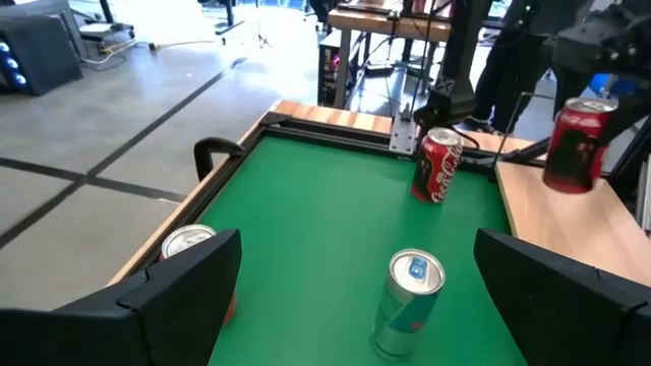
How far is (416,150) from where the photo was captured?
0.69m

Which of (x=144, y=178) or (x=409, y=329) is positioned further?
(x=144, y=178)

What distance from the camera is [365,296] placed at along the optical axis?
1.466ft

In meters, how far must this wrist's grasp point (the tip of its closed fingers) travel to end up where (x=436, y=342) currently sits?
0.36

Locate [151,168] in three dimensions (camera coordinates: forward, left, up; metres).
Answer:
(1.807, 0.977, 0.107)

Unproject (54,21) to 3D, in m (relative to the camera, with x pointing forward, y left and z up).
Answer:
(2.499, 2.098, 1.271)

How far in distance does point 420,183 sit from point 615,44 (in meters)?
0.31

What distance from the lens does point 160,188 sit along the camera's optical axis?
167.6cm

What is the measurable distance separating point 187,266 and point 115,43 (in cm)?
425.1

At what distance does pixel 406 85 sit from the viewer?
9.622ft

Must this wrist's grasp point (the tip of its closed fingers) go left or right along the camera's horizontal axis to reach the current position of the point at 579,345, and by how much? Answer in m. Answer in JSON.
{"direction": "right", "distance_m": 0.043}

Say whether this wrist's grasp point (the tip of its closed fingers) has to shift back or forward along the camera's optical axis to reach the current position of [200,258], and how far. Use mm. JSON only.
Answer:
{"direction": "back", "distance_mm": 28}

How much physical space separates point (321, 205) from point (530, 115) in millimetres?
2813

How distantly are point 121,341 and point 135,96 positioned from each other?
9.775ft

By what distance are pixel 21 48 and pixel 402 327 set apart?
316.8 cm

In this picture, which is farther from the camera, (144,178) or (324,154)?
(144,178)

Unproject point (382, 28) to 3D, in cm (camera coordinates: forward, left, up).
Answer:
(181.6, -30.3, 87.9)

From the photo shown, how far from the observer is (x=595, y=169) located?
42.6cm

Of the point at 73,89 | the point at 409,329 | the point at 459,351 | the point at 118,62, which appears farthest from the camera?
the point at 118,62

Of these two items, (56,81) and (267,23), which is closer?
(56,81)

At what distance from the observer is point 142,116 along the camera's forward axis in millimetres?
2277

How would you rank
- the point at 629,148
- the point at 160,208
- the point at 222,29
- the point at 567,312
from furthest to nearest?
1. the point at 222,29
2. the point at 160,208
3. the point at 629,148
4. the point at 567,312

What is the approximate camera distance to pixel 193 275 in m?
0.08

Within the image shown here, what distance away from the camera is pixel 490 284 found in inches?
3.87

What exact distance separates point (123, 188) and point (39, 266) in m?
0.51

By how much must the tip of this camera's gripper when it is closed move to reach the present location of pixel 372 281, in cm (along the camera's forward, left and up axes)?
(35.5, -5.3, -11.3)

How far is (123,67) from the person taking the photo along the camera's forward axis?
301.2cm
